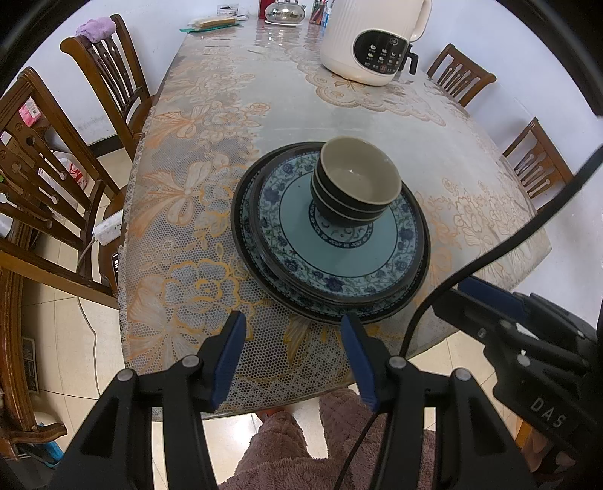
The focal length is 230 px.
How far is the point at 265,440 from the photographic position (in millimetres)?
366

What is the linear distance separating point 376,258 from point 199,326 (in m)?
0.14

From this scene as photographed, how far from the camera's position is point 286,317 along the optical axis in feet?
0.54

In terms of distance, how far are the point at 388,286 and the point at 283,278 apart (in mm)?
79

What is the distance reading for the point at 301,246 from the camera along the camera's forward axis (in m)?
0.17

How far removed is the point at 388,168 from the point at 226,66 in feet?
1.28

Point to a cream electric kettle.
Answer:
(371,38)

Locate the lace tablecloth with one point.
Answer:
(189, 211)

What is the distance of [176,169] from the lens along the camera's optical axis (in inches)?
7.92

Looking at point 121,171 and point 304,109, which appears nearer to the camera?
point 304,109

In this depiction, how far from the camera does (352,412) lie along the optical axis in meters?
0.39

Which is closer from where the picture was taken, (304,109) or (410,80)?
(304,109)

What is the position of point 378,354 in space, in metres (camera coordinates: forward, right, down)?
(0.080, 0.034, 0.038)

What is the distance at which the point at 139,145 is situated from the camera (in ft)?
0.69

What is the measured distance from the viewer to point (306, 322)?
164 mm

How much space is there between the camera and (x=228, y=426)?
2.282 feet

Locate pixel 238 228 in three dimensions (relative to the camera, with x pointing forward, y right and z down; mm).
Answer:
(161, -38, -21)

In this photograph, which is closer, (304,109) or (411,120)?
(304,109)

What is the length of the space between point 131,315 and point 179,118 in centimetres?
24.5
